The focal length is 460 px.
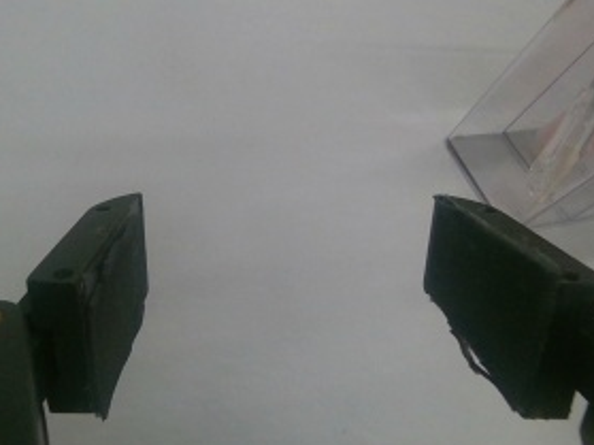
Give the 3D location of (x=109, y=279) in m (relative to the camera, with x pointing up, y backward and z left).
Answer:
(-0.010, -0.075, 0.032)

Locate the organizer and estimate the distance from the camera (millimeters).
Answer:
(582, 124), 205 millimeters

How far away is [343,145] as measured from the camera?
223 mm

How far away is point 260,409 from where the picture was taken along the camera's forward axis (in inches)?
5.63

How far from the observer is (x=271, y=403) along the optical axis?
0.14 m

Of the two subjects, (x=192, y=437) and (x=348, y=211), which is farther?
(x=348, y=211)

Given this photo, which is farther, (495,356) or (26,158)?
(26,158)

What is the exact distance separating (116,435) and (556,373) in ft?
0.36

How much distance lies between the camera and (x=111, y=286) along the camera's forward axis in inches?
3.00

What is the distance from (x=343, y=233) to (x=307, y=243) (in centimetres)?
1.8

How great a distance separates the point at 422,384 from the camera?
0.551 ft

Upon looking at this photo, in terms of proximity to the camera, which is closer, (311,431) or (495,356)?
(495,356)

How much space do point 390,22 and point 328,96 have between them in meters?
0.10

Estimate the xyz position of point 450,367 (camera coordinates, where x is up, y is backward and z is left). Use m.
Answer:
(-0.053, -0.176, -0.055)

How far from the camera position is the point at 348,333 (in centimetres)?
16.9

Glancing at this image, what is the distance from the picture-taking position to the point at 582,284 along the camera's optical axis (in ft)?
0.24

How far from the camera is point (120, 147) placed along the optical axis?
178 millimetres

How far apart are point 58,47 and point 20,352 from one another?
0.18 m
